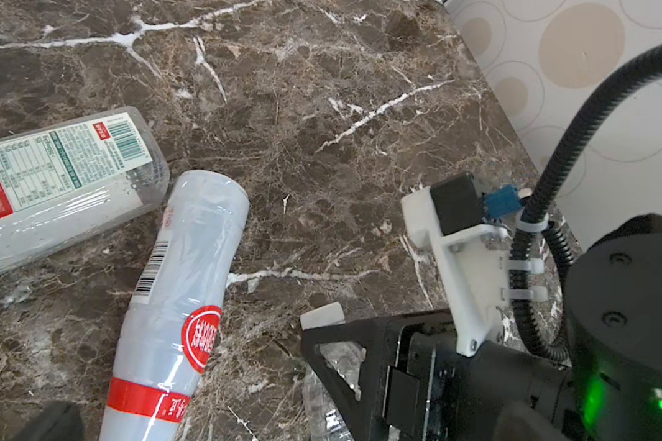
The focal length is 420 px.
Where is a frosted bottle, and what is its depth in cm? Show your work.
Location: (174, 316)
Edges: (116, 354), (199, 379)
Span in the image = √((199 − 116)² + (379 − 354)²) = 87 px
Real span ≈ 4.9 cm
Depth = focal length × real span ÷ span in the image = 420 × 4.9 ÷ 87 = 23.7 cm
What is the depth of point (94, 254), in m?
0.286
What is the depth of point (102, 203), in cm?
24.9
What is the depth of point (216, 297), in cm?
26.2
